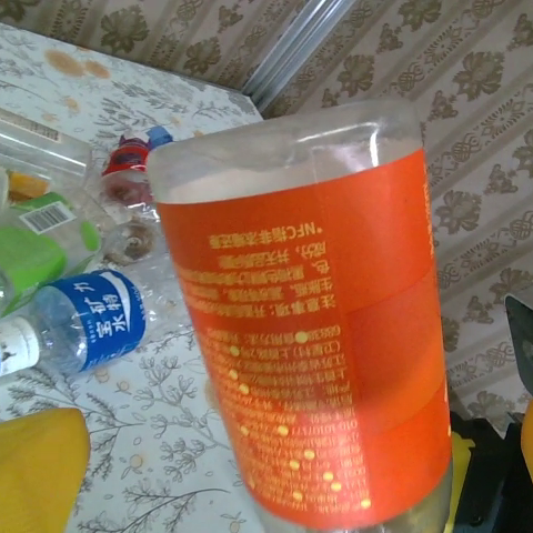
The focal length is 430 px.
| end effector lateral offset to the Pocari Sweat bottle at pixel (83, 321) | left: 5.2 in |
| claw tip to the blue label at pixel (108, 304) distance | 8.7 in |
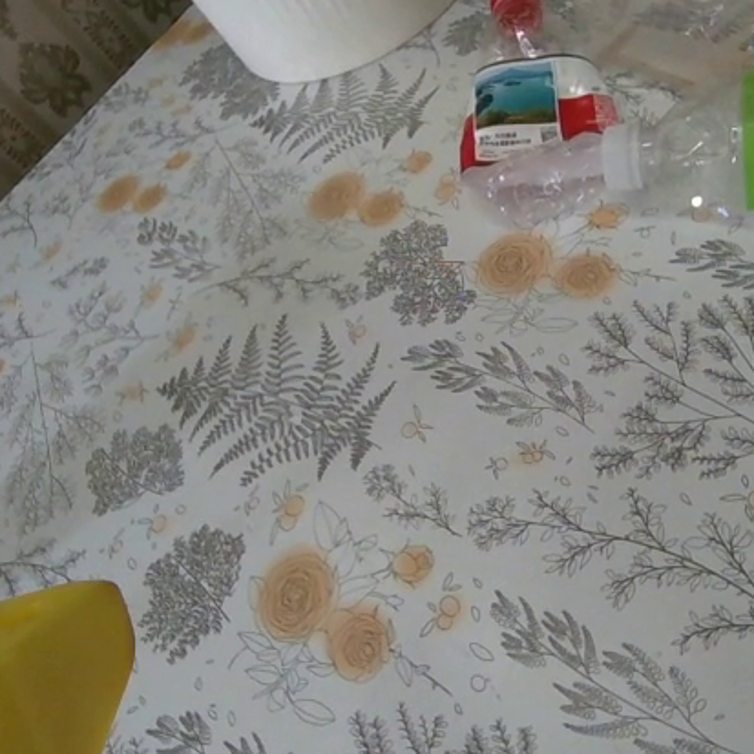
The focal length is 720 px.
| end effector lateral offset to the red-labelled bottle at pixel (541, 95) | right: 1.4 in |
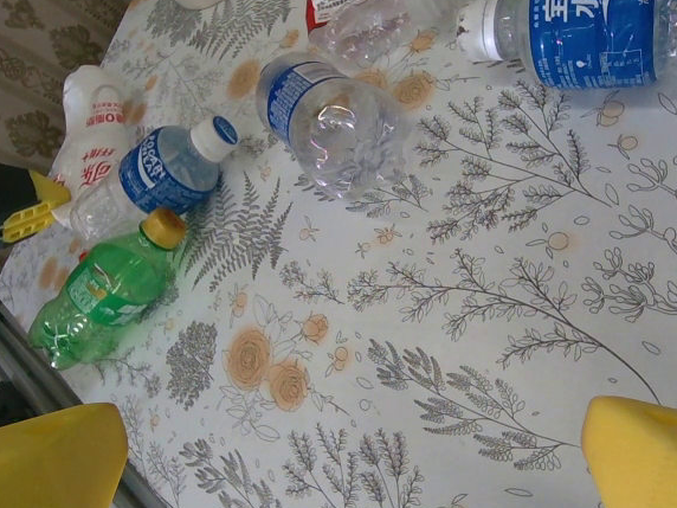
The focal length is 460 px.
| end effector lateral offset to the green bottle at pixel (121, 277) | left: 6.7 in |
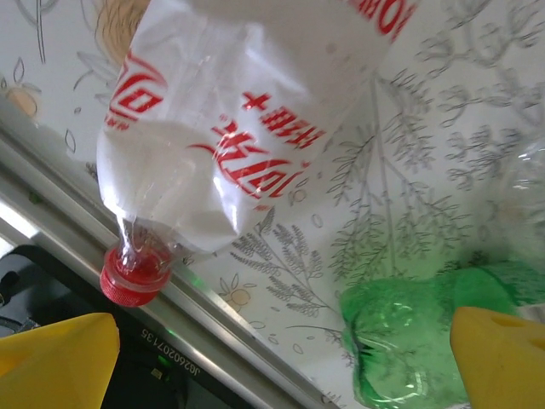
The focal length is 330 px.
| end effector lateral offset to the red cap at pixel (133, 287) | left: 2.7 in |
